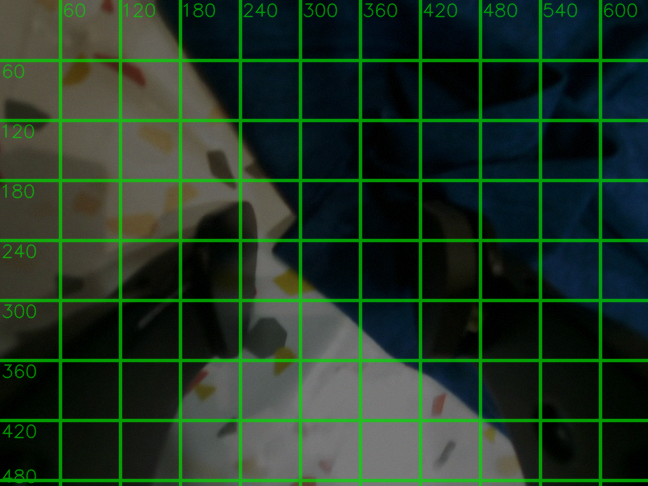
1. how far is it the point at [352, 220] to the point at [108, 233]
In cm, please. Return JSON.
{"result_cm": 7.5}
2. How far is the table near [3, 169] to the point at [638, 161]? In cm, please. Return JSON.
{"result_cm": 22.6}
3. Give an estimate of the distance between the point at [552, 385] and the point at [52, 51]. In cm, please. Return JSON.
{"result_cm": 14.7}
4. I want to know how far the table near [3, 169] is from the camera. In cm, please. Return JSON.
{"result_cm": 10.5}
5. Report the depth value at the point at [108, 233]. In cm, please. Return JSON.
{"result_cm": 11.2}
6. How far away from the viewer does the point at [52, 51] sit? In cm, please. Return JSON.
{"result_cm": 10.4}
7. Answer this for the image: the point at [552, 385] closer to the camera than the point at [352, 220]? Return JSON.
{"result": true}
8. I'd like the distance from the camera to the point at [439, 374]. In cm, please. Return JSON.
{"result_cm": 13.9}
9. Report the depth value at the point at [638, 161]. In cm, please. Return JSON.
{"result_cm": 14.8}
